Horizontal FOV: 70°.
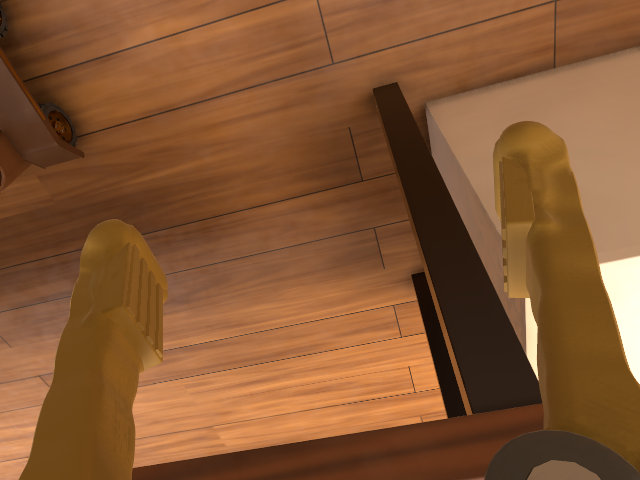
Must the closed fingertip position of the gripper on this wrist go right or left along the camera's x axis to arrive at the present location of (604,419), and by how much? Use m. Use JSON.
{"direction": "right", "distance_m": 0.038}

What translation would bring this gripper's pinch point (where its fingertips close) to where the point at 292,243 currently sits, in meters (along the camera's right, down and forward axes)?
(-0.066, 0.016, 0.984)

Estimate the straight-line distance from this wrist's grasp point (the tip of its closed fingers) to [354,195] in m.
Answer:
0.915

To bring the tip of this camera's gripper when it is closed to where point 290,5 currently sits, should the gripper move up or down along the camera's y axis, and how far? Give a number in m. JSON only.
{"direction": "up", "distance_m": 0.411}

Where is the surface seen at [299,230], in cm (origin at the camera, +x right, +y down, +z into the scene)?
(-4.9, -2.3, 109.7)

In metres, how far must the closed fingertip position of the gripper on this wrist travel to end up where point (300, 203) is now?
0.923

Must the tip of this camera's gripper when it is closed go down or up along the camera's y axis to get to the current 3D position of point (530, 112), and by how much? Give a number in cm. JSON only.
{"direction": "up", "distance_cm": 20.4}

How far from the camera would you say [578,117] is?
0.704 metres

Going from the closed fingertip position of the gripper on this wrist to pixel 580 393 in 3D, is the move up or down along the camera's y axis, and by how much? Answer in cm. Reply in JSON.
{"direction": "down", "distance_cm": 2.9}

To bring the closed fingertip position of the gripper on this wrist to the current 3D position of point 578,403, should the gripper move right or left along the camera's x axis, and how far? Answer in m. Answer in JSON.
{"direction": "right", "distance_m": 0.036}

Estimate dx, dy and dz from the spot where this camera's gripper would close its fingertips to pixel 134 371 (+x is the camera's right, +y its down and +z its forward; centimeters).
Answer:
(-4.2, 3.9, -2.7)

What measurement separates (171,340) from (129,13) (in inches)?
33.69

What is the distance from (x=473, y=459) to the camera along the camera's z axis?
262mm

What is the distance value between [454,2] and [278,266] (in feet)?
2.267

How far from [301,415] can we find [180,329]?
1.717ft

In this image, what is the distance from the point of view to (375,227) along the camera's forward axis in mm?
1093

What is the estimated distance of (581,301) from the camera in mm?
74

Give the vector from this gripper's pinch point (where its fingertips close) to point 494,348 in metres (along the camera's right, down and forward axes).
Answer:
(0.134, 0.090, 0.212)

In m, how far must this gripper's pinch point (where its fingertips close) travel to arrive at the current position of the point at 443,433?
0.205

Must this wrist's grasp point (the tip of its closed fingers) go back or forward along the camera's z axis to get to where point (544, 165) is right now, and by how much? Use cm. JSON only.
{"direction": "back", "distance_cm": 3.0}
